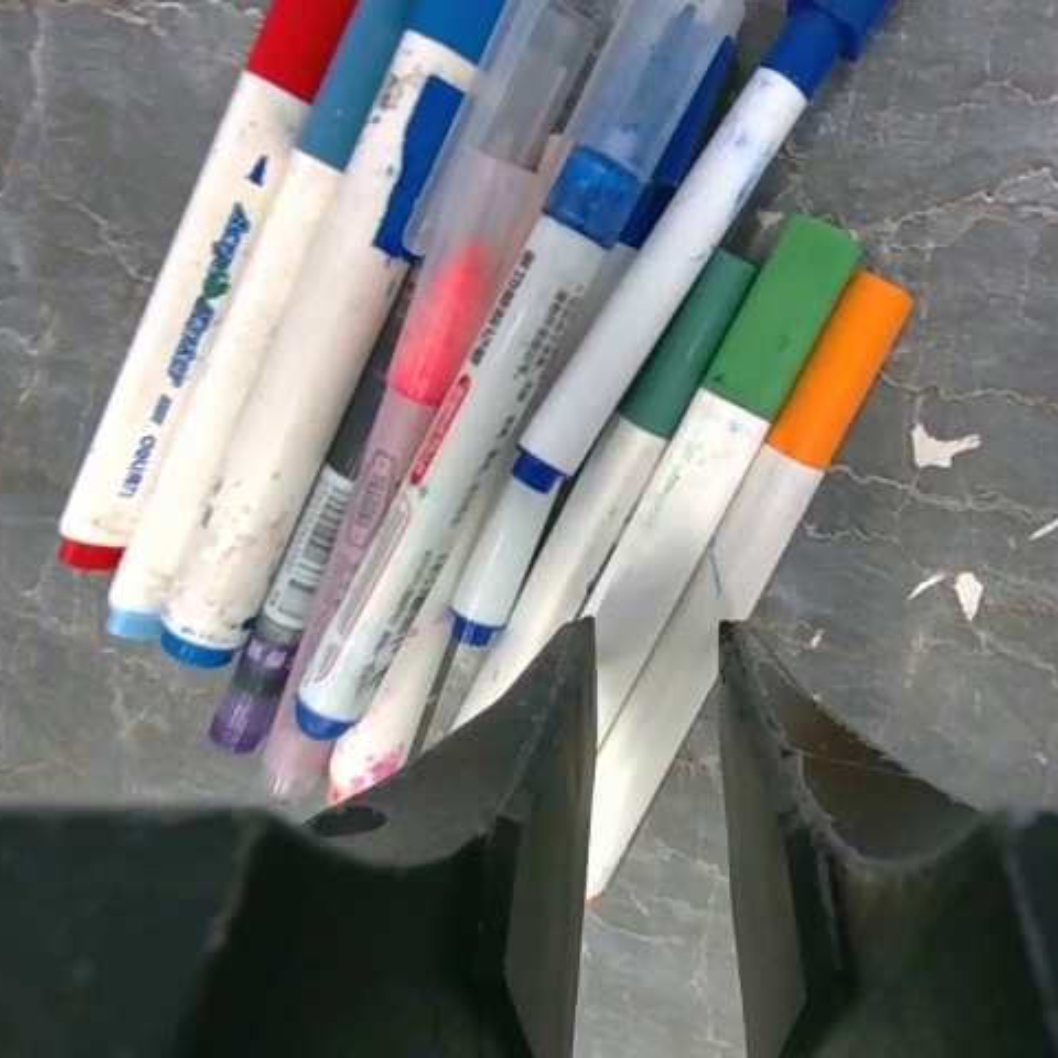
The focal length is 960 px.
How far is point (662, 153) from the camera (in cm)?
14.0
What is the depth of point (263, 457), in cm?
15.8
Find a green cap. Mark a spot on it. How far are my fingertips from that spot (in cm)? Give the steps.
Where the fingertips would meet: pixel (657, 639), depth ≈ 15.0 cm
Green cap: pixel (668, 380), depth ≈ 14.9 cm
Ahead = object depth - fingertip depth = 14.9 - 15.0 = -0.1 cm
Right of the fingertips ≈ 0.2 cm
Down from the fingertips ≈ -4.0 cm
Distance = √(ahead² + right² + down²) = √((-0.1)² + 0.2² + (-4.0)²) = 4.0 cm
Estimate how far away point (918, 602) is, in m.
0.161
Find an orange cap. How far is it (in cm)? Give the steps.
Position in the image: (862, 329)
Edge pixels: (794, 459), (887, 282)
Span in the image = √((887 - 794)² + (459 - 282)²) = 200 px
Actual span ≈ 3.0 cm
Depth = focal length × actual span / span in the image = 960 × 3.0 / 200 = 14.4 cm
